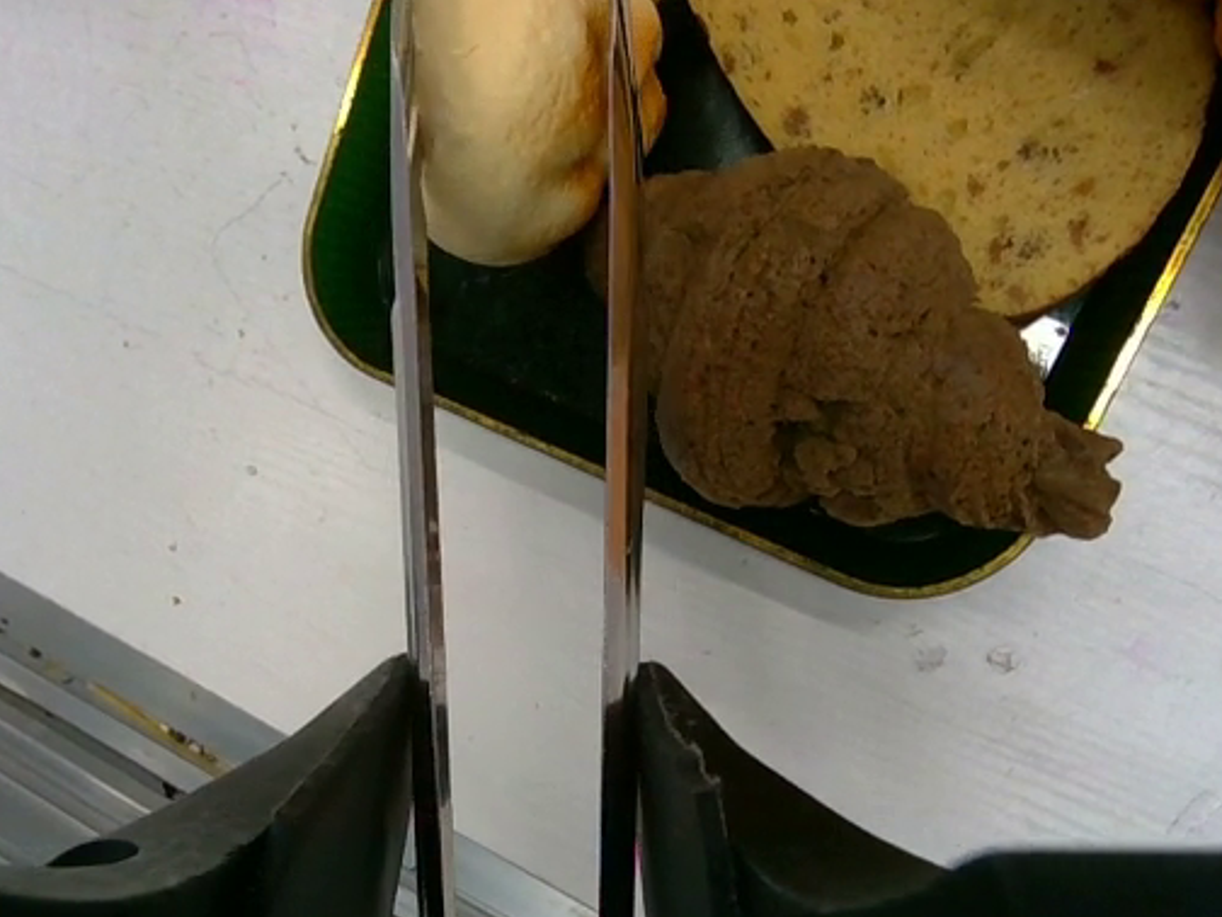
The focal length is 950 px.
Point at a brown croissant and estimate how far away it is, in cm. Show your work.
Pixel: (832, 348)
Edges: (869, 524), (891, 175)
Apparent size = √((891 - 869)² + (524 - 175)²) = 350 px
Real size ≈ 6.2 cm
Depth = focal length × real size / apparent size = 950 × 6.2 / 350 = 16.8 cm
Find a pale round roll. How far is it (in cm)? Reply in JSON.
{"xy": [505, 93], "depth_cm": 15.6}
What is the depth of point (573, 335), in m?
0.232
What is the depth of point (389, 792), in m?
0.117
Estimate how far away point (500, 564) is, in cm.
25.3
